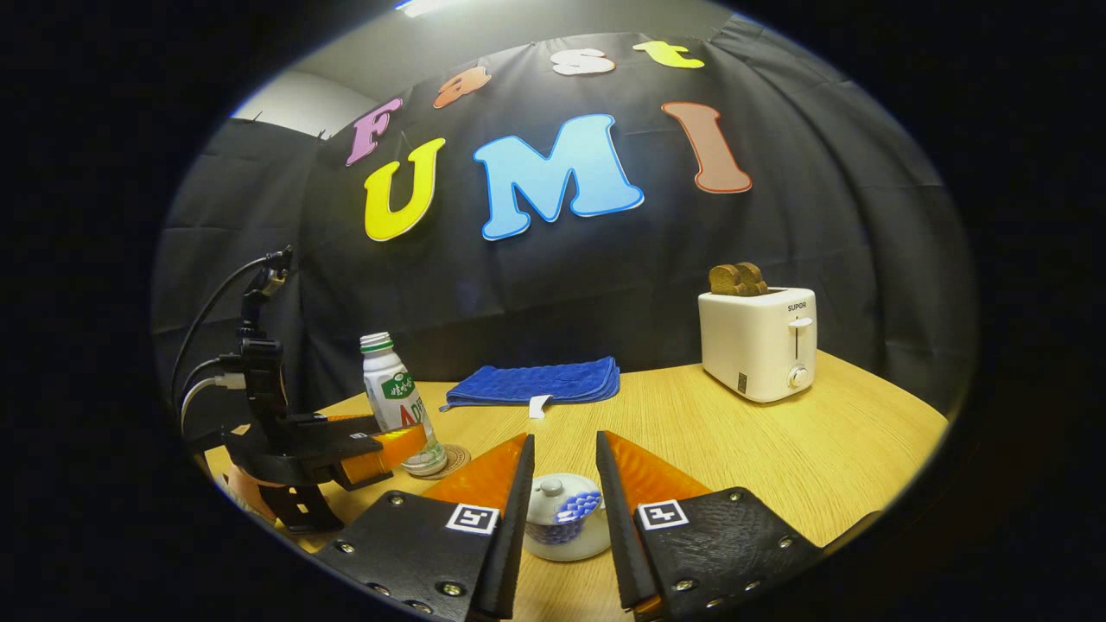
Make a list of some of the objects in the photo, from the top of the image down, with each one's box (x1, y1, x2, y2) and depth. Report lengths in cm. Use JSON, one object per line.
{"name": "brown letter I", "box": [662, 102, 752, 194], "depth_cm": 45.8}
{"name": "blue letter M", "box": [474, 114, 644, 240], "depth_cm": 50.9}
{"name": "yellow letter U", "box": [364, 138, 446, 241], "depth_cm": 60.9}
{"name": "white toaster", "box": [698, 288, 817, 403], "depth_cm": 25.2}
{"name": "white green bottle", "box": [360, 332, 447, 475], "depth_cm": 21.9}
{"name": "blue towel", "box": [440, 357, 620, 411], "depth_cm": 46.0}
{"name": "round brown coaster", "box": [410, 444, 471, 480], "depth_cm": 28.4}

